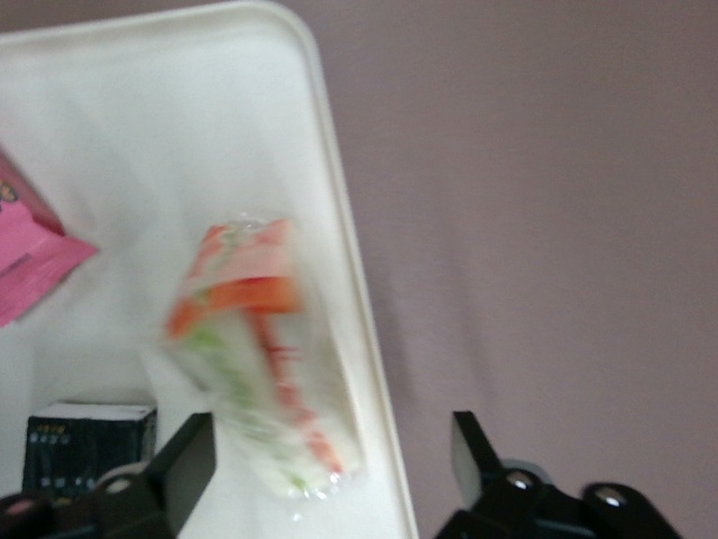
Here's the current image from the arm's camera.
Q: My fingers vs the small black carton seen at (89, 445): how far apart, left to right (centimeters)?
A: 12.3 cm left.
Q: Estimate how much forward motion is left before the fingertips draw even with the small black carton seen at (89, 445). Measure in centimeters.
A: 4.6 cm.
